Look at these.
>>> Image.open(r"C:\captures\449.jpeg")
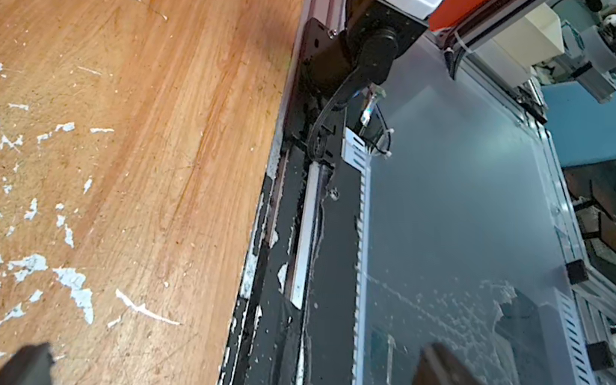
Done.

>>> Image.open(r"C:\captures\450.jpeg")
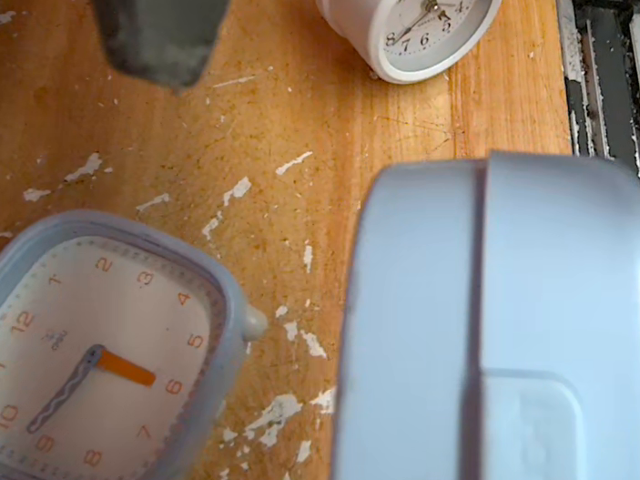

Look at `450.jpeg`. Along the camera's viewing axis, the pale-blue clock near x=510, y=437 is 6.9cm out.
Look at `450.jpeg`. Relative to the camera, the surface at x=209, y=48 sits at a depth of 9.4cm.
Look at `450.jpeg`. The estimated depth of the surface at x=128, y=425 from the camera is 25.6cm.
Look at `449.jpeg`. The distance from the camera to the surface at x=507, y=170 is 82.4cm.
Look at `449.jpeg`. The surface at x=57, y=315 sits 30.4cm from the camera.
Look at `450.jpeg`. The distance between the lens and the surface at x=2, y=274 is 26.3cm.
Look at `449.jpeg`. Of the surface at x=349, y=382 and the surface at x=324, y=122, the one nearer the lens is the surface at x=349, y=382.
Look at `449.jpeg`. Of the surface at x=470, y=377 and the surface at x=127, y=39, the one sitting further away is the surface at x=127, y=39.
